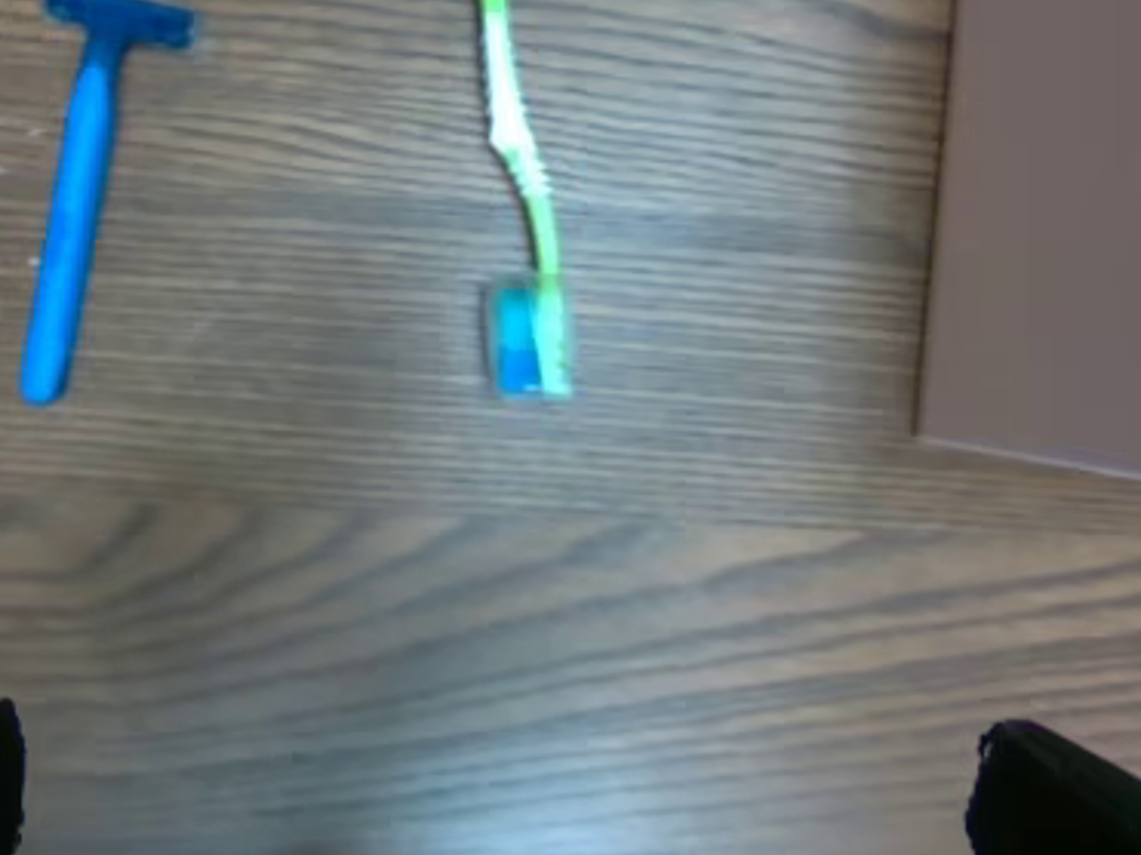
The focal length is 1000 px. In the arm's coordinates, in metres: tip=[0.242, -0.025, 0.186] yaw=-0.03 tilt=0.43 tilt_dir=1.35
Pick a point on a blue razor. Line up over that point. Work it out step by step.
Blue razor: pixel (124, 19)
Going straight down, the gripper lands at: (428, 498)
Gap right in the picture ≈ -0.084 m
Gap up in the picture ≈ 0.130 m
Picture right, in the arm's axes = (cos(yaw), sin(yaw)) = (cos(-0.03), sin(-0.03)) = (1.000, -0.030)
Picture up, in the arm's axes = (-sin(yaw), cos(yaw)) = (0.030, 1.000)
Move = gap right × picture right + gap up × picture up = -0.084 × (1.000, -0.030) + 0.130 × (0.030, 1.000) = (-0.080, 0.133) m
Target = tip + move = (0.242, -0.025) + (-0.080, 0.133) = (0.162, 0.108) m
Distance to move = √((-0.080)² + 0.133²) = 0.155 m
Lined up already (within 0.02 m)? 0.155 ≥ 0.02, so no
